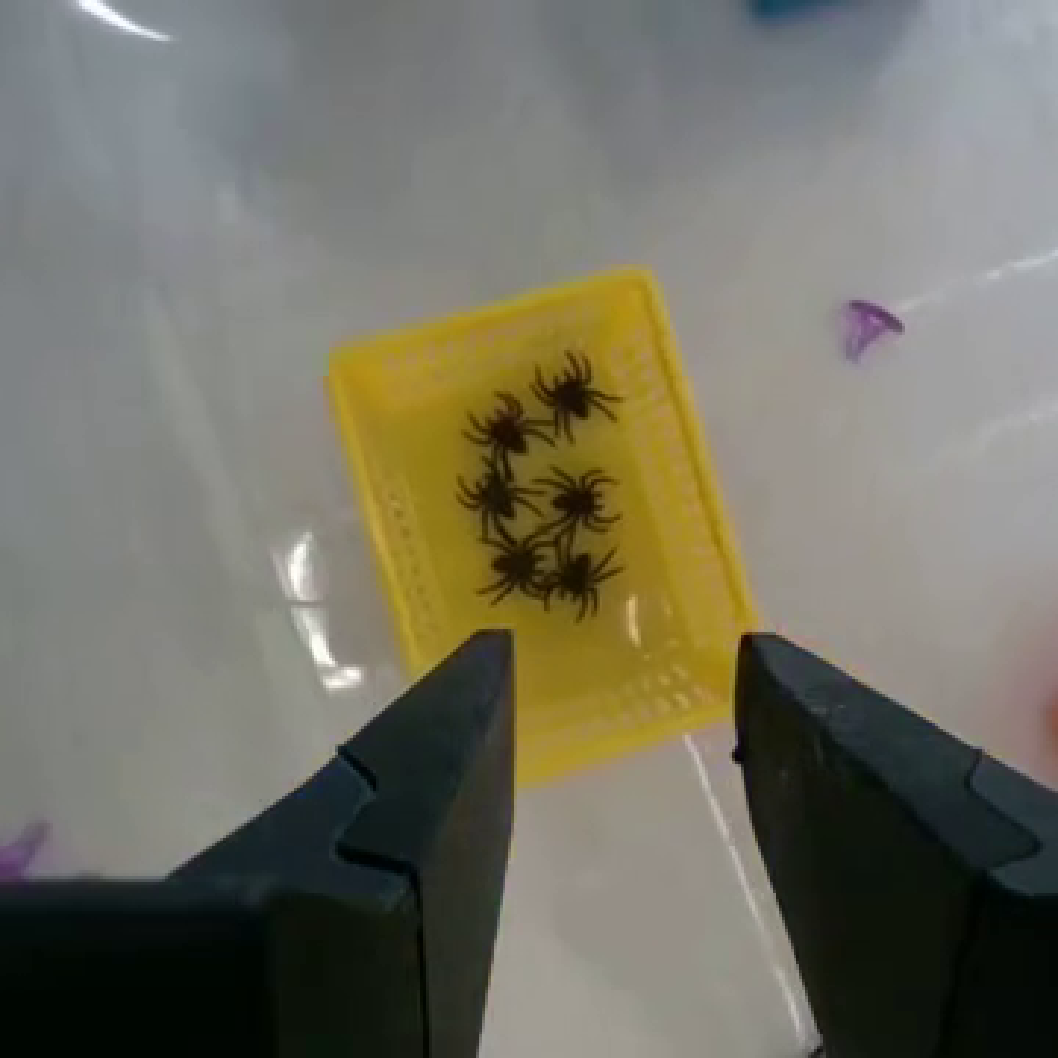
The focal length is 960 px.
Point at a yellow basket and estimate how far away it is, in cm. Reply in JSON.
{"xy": [627, 671], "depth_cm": 36.2}
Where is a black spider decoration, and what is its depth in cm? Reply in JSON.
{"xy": [495, 498], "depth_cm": 36.0}
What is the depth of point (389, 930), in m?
0.051
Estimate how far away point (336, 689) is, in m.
0.355
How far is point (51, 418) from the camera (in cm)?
34.7
